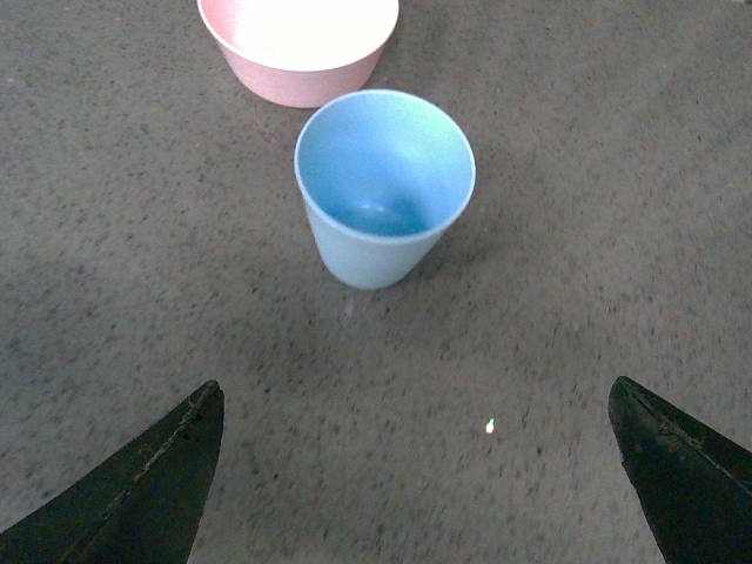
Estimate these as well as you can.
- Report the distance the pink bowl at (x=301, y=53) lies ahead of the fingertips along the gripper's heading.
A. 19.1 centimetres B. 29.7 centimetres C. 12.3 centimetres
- B
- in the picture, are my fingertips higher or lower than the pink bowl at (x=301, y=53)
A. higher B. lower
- B
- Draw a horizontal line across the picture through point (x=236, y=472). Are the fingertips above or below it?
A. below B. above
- B
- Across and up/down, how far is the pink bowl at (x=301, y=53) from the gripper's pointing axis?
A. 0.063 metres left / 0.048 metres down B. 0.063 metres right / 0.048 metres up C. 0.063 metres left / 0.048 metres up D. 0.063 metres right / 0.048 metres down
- C
